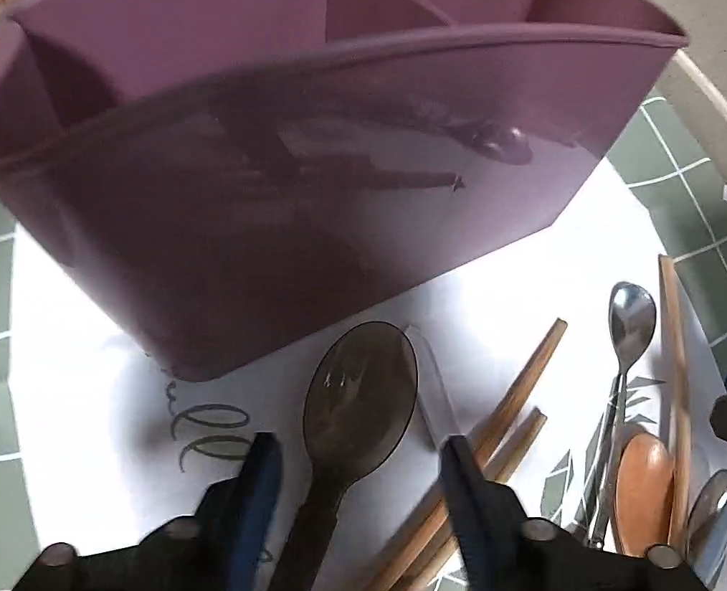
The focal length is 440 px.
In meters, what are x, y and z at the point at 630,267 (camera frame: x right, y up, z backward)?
(0.127, 0.015, -0.182)

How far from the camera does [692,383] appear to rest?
0.528 feet

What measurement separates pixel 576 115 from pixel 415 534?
0.13 meters

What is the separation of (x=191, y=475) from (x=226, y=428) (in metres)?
0.02

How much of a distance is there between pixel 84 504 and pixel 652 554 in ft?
0.52

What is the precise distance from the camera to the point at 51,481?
0.11 meters

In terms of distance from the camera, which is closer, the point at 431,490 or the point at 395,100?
the point at 395,100

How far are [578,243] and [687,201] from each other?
3.90 inches

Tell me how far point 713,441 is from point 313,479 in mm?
181

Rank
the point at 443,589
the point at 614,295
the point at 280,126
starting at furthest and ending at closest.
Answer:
the point at 614,295 > the point at 443,589 > the point at 280,126

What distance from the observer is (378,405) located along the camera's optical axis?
141 millimetres

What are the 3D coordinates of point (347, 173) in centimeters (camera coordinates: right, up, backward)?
(-0.3, 2.4, -8.3)

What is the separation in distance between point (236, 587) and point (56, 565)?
36 mm

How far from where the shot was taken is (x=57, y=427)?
12.1 centimetres

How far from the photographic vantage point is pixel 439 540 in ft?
0.41

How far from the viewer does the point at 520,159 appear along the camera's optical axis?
0.11 metres

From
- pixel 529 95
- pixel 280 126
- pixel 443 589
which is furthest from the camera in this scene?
pixel 443 589

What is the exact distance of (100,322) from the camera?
0.14 metres

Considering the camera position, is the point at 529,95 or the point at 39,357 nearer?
the point at 529,95

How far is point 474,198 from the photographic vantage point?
0.12 meters

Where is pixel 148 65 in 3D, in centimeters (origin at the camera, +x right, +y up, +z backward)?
(-6.1, 6.7, -10.4)

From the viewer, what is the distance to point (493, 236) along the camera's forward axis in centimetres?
15.7

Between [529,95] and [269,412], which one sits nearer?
[529,95]
